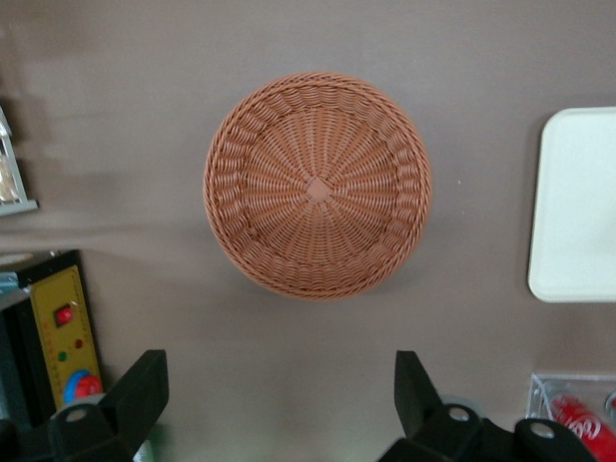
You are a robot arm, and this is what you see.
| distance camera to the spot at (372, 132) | 51.4 cm |
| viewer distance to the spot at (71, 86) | 54.9 cm |
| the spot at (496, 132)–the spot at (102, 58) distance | 54.8 cm |
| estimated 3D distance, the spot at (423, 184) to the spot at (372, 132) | 9.9 cm |
